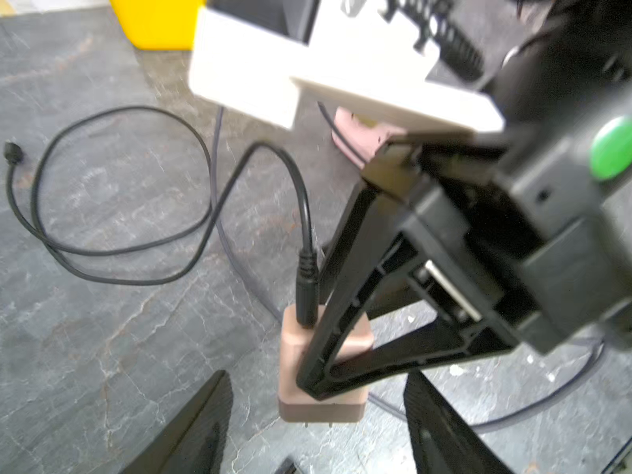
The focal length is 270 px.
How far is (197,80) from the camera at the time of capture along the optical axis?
71 millimetres

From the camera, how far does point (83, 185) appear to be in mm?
253

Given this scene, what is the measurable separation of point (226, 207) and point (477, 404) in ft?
0.92

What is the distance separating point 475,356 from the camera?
0.10m

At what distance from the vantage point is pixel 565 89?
69 millimetres

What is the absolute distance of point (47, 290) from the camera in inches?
8.34

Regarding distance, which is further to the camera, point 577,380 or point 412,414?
point 577,380

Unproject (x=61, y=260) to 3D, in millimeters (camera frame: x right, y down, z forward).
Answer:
(-214, 19, 222)

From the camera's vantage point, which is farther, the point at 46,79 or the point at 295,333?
the point at 46,79

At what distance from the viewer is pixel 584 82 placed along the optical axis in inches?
2.65

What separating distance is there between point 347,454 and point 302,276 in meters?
0.17

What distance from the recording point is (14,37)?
1.046 ft

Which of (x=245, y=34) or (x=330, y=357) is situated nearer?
(x=245, y=34)

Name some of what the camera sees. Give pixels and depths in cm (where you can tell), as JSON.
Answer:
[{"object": "black cable", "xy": [126, 251]}, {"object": "pink charger adapter", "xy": [290, 370], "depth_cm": 11.5}]

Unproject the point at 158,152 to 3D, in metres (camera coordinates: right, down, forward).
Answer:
(-0.167, -0.085, 0.280)

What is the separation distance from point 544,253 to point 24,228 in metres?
0.35

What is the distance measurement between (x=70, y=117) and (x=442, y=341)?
1.292 feet

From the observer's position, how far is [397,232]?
7.9 centimetres
